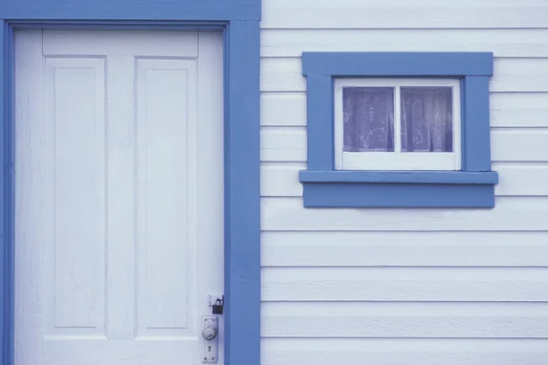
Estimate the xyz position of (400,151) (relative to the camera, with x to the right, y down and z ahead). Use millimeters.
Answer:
(611, -151, 3231)

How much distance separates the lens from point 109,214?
10.7ft

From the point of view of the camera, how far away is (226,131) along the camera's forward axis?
125 inches

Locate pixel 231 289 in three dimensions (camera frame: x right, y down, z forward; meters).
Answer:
(-0.20, 0.50, 3.11)

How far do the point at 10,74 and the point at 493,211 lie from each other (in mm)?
2378

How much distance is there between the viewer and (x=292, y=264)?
10.3ft

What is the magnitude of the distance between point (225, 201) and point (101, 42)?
987 millimetres

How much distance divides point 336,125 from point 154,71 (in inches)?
36.7

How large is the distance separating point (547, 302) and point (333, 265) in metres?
1.03

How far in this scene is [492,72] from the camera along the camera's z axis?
10.3ft

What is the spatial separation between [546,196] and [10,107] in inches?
101

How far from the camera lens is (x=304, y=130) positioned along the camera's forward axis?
3164 mm

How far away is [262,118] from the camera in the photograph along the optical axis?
315 centimetres

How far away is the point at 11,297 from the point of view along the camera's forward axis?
10.4 feet

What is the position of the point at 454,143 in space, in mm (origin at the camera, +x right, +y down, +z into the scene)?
(873, -187, 3224)

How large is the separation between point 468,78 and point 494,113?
8.3 inches

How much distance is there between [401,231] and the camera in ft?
10.4

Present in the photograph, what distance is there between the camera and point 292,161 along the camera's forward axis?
316 centimetres
